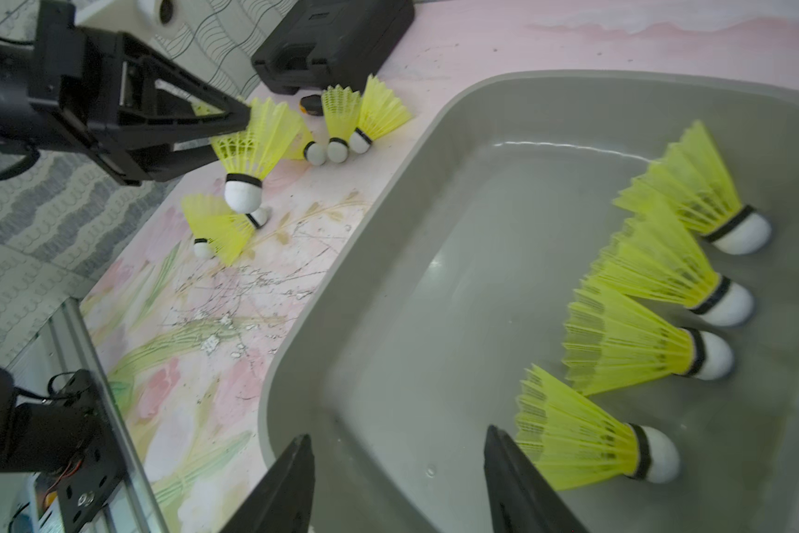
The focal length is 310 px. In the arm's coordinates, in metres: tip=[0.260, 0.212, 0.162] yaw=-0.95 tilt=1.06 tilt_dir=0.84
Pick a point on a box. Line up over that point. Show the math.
Box: pixel (437, 314)
Going straight down, the gripper lands at: (473, 467)
Gap right in the picture: about -0.016 m
Gap up in the picture: about 0.106 m
Picture right, in the arm's axes = (cos(yaw), sin(yaw)) = (cos(-0.95), sin(-0.95)) = (0.582, -0.813)
Picture up, in the arm's axes = (-sin(yaw), cos(yaw)) = (0.813, 0.582)
Move = gap right * picture right + gap up * picture up = -0.016 * (0.582, -0.813) + 0.106 * (0.813, 0.582) = (0.077, 0.075) m
Goal = tip + move = (0.260, 0.212) + (0.077, 0.075) = (0.337, 0.287) m
Distance to move = sqrt(0.077^2 + 0.075^2) = 0.107 m
Lined up already (within 0.02 m)? 0.107 >= 0.02, so no
